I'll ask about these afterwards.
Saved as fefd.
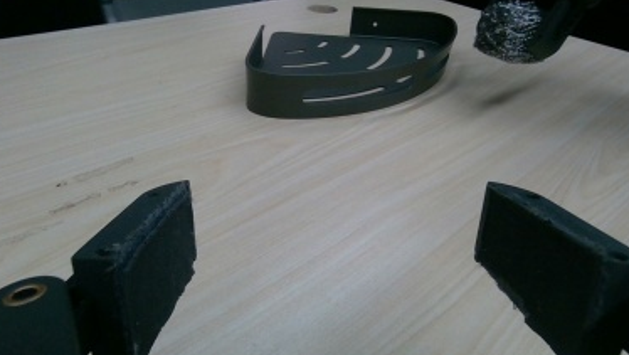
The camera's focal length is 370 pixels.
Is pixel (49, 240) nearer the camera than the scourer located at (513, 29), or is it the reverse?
pixel (49, 240)

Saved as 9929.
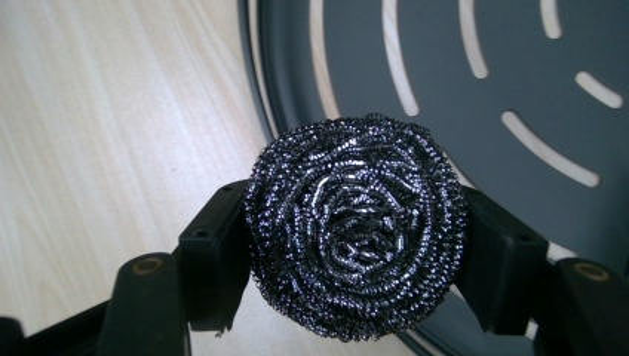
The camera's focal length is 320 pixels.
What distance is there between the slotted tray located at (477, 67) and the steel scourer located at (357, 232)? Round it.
~14 cm

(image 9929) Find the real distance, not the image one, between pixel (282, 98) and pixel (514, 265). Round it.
~14 cm

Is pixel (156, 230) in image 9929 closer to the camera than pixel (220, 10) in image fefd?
yes

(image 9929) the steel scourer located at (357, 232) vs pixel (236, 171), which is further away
pixel (236, 171)

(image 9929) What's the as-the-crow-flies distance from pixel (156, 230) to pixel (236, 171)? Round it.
~6 cm

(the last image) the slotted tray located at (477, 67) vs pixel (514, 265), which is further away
the slotted tray located at (477, 67)

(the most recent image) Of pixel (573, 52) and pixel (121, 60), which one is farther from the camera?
pixel (121, 60)

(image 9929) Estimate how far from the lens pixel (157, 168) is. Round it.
~19 cm

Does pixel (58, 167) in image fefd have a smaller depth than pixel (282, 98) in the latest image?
no

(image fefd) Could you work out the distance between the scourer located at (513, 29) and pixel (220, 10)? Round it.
~41 cm

